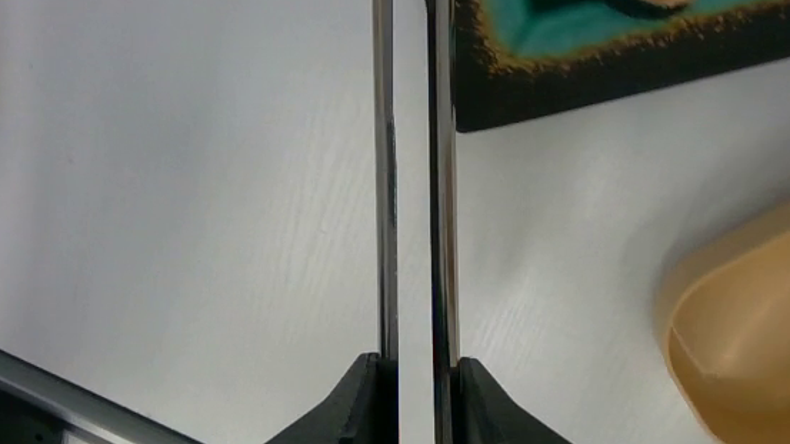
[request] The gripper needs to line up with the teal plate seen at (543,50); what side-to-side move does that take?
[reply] 5.4 centimeters to the right
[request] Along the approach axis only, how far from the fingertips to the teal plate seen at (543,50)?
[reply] roughly 15.9 centimeters
